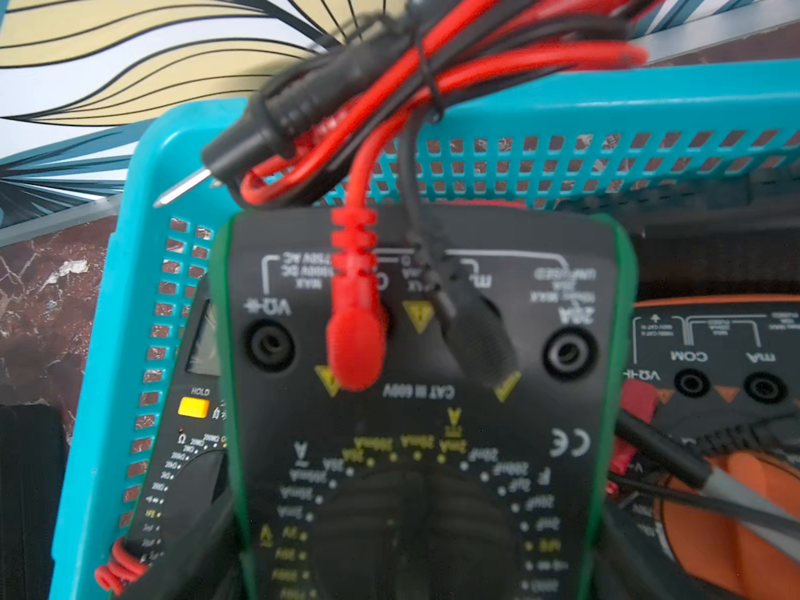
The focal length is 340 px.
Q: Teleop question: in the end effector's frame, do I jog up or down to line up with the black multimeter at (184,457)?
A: Down.
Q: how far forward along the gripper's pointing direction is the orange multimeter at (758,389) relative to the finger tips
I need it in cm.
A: 3.2 cm.
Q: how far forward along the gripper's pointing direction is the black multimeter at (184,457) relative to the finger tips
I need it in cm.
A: 3.9 cm.
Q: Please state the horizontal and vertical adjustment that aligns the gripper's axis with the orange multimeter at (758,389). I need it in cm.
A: 12.4 cm to the right and 0.6 cm up.
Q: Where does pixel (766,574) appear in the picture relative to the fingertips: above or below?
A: Below.
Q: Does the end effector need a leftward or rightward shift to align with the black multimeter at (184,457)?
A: Left.
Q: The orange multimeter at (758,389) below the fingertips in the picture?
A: No.
